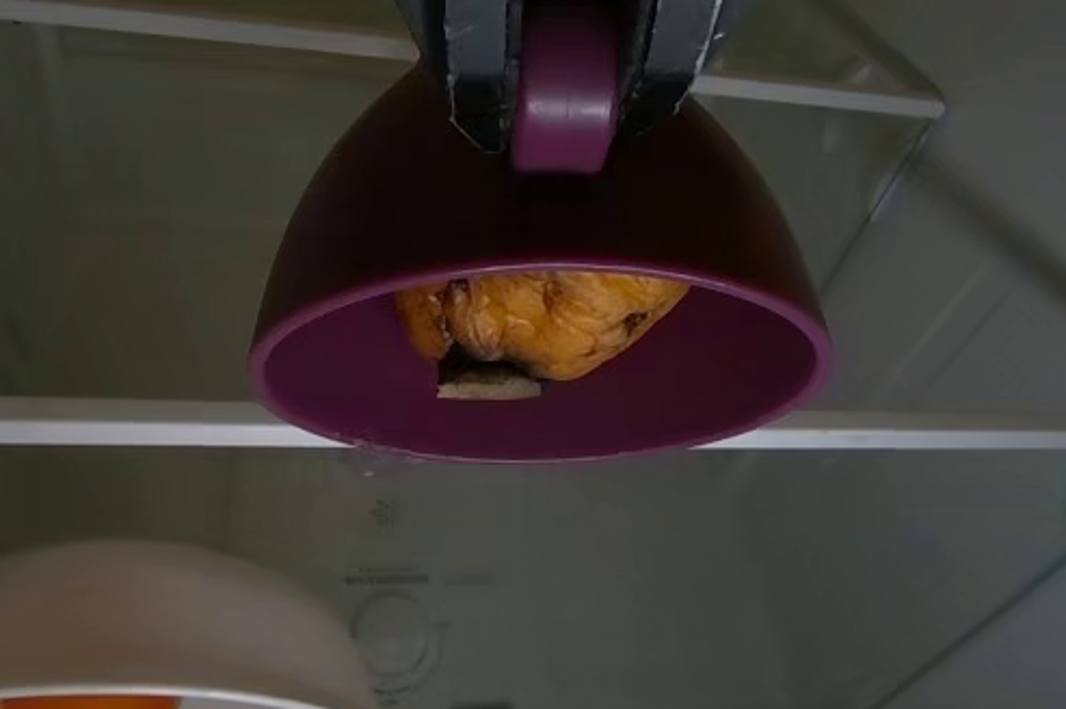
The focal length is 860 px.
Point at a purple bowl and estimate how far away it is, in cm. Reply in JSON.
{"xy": [535, 223], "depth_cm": 10.8}
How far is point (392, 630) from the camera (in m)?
0.46
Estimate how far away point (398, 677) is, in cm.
44.6
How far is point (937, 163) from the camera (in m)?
0.39
